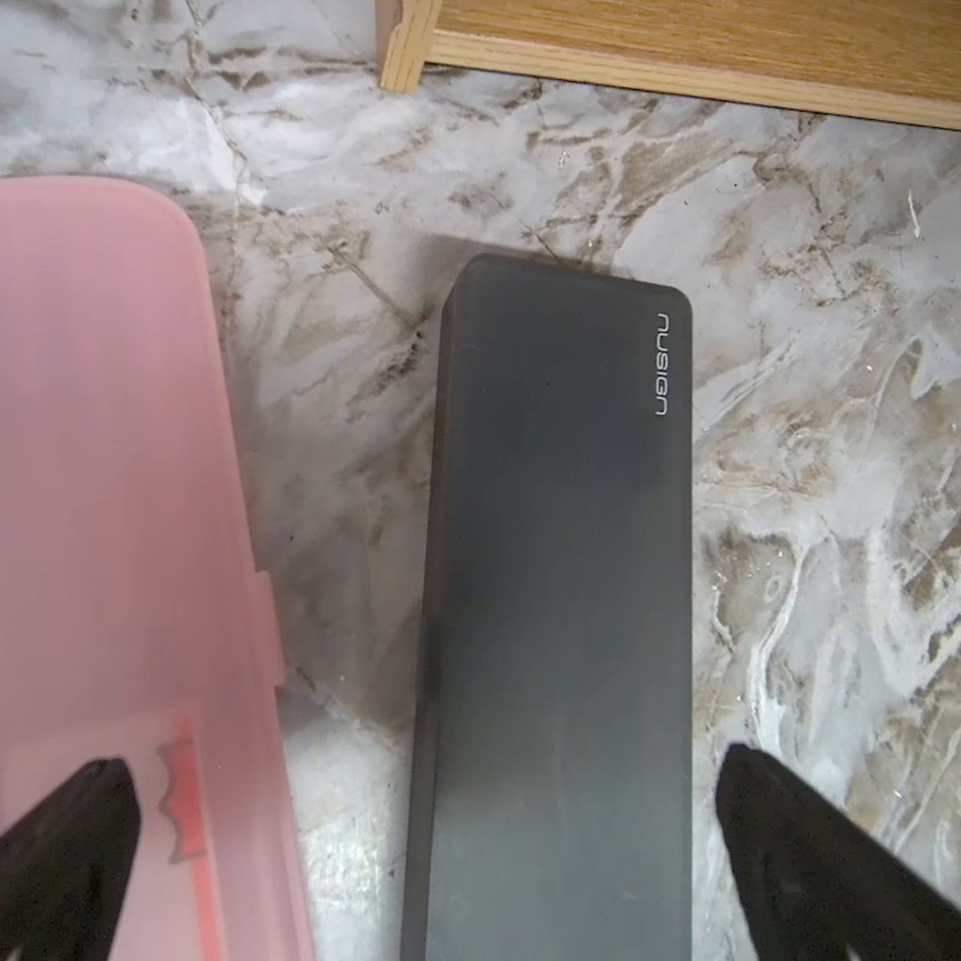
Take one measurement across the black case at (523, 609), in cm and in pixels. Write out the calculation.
Real span ≈ 7.0 cm
Opposite edges: (424, 607), (690, 613)
Span in pixels = √((690 − 424)² + (613 − 607)²) = 266 px
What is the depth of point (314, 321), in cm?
17.1
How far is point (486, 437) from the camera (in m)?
0.152
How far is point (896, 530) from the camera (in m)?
0.208
